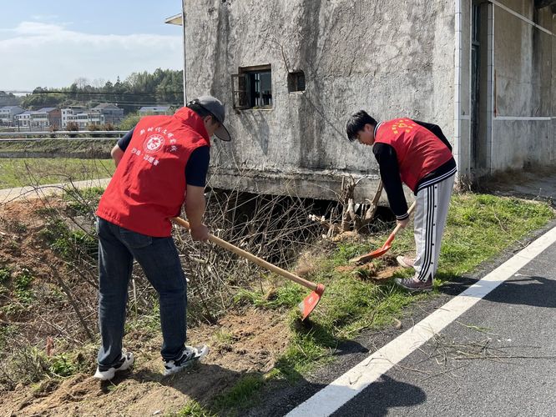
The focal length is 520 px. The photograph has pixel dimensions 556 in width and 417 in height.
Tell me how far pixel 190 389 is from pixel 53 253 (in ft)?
23.8

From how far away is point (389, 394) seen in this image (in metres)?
3.09

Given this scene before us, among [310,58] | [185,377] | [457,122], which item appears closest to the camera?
[185,377]

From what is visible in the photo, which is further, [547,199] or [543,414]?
[547,199]

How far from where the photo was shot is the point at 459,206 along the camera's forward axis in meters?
8.11

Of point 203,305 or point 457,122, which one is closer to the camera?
point 203,305

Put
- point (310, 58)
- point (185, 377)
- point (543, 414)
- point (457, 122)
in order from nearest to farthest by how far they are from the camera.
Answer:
1. point (543, 414)
2. point (185, 377)
3. point (457, 122)
4. point (310, 58)

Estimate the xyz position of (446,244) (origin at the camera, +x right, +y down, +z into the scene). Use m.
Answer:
(1.98, 0.43, 6.16)

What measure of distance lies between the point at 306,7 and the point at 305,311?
8.28 metres

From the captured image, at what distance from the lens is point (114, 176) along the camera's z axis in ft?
11.0

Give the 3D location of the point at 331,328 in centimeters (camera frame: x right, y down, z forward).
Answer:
(41, 91, 399)

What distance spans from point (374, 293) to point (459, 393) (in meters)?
1.60

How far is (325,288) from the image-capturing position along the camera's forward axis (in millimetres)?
4754

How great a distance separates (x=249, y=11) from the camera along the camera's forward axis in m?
11.6

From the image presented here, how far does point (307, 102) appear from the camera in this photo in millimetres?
10812

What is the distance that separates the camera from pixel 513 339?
3816 mm

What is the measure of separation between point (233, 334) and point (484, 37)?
342 inches

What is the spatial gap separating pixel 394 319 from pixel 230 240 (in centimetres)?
324

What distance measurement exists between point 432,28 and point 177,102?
48.1 metres

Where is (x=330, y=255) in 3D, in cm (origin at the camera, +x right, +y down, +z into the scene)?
(61, 55, 614)

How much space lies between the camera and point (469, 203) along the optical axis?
8320 millimetres

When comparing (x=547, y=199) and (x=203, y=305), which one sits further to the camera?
(x=547, y=199)

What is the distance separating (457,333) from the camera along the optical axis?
3889 millimetres
